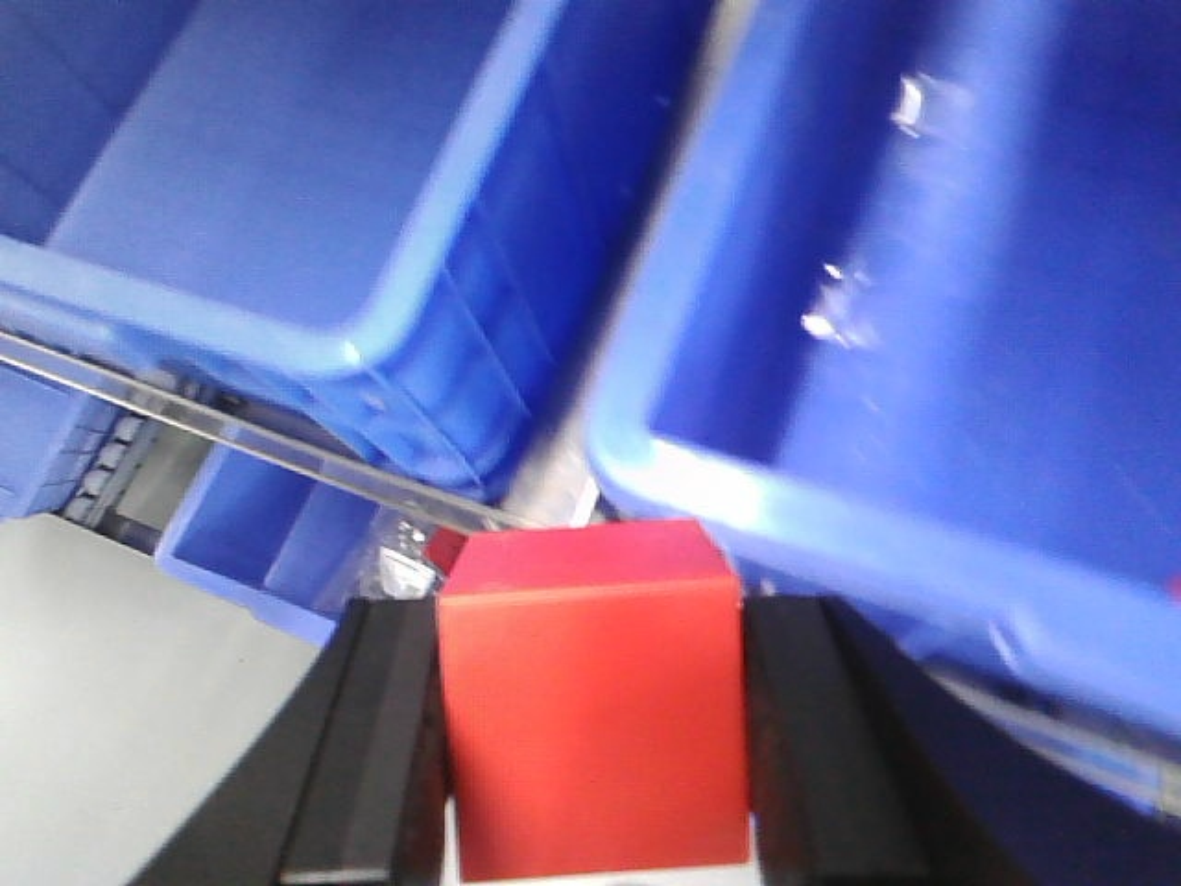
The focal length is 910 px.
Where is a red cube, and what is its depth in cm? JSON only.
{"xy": [593, 641], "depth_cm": 10.0}
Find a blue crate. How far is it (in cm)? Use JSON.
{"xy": [345, 211], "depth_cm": 48.3}
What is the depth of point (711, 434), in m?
0.348
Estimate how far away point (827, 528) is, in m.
0.244
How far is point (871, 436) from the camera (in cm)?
41.1
